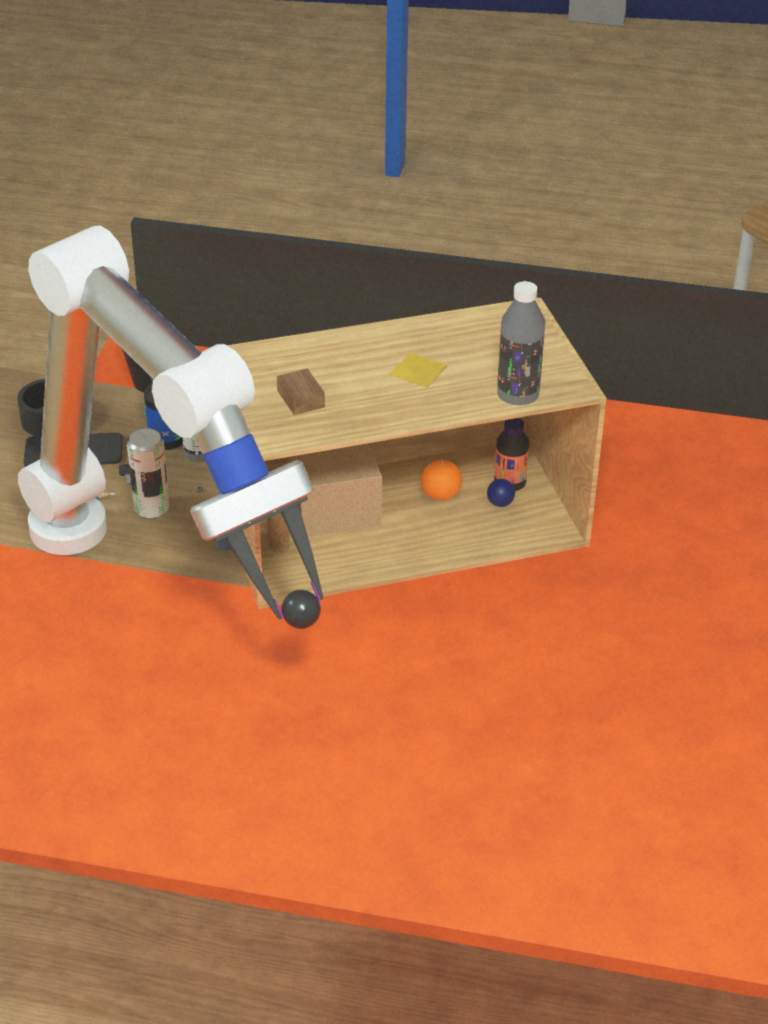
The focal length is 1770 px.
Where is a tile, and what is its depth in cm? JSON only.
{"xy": [418, 369], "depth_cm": 246.3}
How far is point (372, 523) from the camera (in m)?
2.601
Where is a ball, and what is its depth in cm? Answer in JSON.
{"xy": [500, 492], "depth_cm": 261.7}
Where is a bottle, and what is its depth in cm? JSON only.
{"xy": [521, 348], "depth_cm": 234.4}
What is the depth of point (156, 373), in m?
2.161
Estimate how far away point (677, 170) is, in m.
4.868
